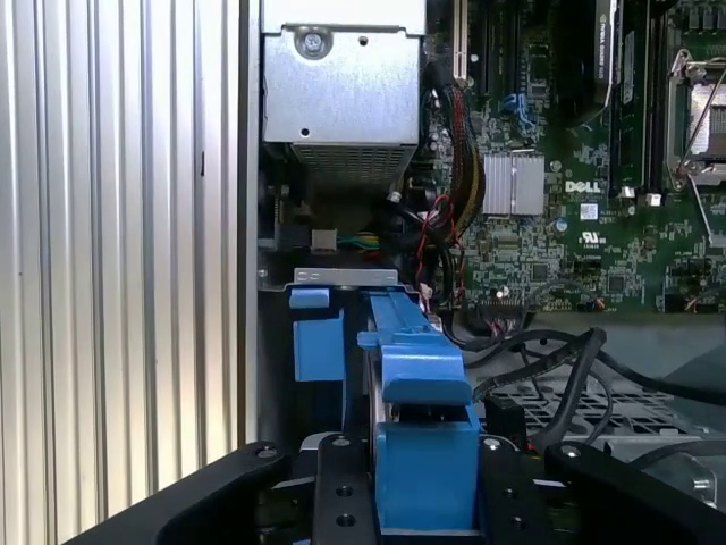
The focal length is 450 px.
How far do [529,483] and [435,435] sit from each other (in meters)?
0.021

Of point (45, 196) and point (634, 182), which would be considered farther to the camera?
point (45, 196)

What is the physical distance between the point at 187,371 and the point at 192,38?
253mm

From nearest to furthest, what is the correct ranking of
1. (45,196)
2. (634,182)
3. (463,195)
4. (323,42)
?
(323,42)
(463,195)
(634,182)
(45,196)

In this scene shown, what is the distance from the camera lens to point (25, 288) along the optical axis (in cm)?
33.4

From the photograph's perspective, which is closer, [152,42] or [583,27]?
[583,27]

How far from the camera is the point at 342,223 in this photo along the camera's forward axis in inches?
12.68

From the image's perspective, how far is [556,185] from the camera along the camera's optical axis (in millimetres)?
326

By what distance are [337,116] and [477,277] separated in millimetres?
187

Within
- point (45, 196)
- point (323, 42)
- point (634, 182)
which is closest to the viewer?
point (323, 42)

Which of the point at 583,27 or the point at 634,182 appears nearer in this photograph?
the point at 583,27

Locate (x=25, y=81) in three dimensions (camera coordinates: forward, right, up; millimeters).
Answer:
(331, -251, 147)

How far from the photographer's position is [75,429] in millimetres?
337

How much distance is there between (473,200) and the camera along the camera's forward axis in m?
0.261

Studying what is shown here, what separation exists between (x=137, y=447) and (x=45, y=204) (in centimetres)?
19.7

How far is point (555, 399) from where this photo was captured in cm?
31.7

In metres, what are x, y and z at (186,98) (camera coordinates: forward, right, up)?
(0.339, -0.133, 0.137)

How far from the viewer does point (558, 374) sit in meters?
0.342

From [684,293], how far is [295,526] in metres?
0.347

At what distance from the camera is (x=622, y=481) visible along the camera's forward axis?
9.5 centimetres

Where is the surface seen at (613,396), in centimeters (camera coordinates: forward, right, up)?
(32.6, 18.4, -8.7)

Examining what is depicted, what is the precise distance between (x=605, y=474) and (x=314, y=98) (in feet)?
0.519

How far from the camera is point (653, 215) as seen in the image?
1.081 ft
